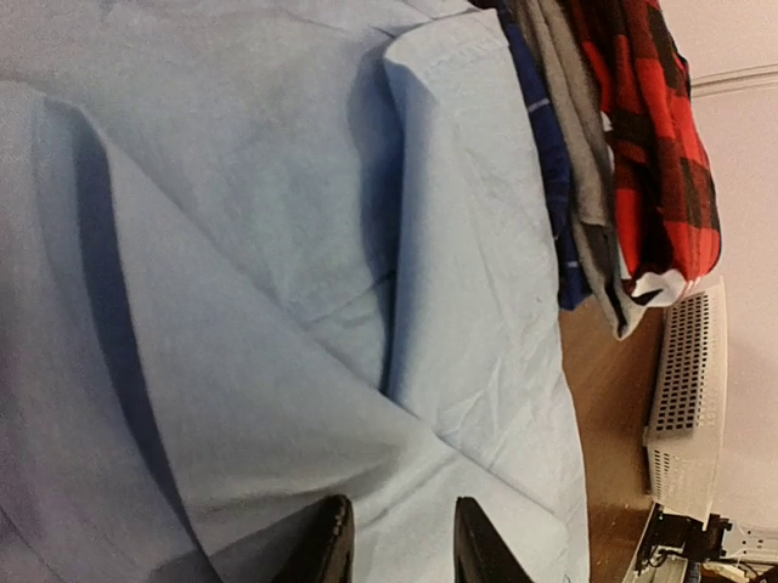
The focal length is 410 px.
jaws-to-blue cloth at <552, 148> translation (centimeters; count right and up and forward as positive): (7.1, 8.1, 12.9)
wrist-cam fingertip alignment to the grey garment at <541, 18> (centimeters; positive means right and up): (6.8, 14.9)
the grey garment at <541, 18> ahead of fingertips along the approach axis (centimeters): 14.3
